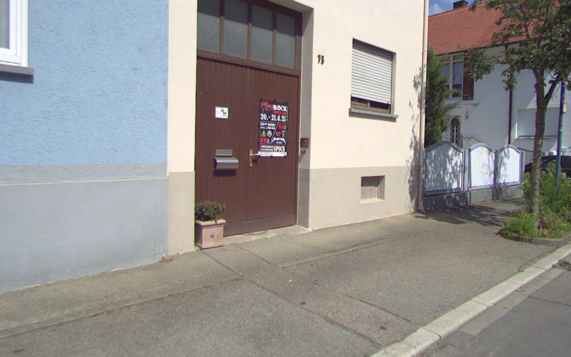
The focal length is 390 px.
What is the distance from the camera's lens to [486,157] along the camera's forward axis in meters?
11.2

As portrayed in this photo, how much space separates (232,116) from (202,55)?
0.92 metres

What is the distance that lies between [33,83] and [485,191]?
11.0 meters

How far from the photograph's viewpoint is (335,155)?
6.86 m

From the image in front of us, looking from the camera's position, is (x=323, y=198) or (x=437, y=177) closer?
(x=323, y=198)

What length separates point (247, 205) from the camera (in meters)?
5.94

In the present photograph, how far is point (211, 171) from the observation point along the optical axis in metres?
5.43

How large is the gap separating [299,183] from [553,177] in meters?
6.35

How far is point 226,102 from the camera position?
552cm

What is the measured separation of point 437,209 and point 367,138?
2986mm

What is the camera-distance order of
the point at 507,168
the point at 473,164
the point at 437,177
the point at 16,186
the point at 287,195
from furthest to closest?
1. the point at 507,168
2. the point at 473,164
3. the point at 437,177
4. the point at 287,195
5. the point at 16,186

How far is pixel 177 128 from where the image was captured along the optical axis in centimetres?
475

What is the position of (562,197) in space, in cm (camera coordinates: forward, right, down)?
(875, 611, 40)

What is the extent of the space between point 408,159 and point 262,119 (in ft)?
13.0

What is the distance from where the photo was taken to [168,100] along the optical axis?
4.67m

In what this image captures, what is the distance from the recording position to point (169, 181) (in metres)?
4.72

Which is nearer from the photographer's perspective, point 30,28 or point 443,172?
point 30,28

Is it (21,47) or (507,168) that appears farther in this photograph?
(507,168)

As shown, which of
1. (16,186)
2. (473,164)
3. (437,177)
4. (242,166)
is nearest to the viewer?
(16,186)

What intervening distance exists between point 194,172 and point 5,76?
7.40 feet

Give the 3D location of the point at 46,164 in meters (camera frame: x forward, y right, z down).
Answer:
(3.80, -2.34, -0.14)

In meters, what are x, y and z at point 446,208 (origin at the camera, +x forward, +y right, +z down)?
(9.47, 3.86, 0.68)

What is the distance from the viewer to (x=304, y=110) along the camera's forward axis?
256 inches
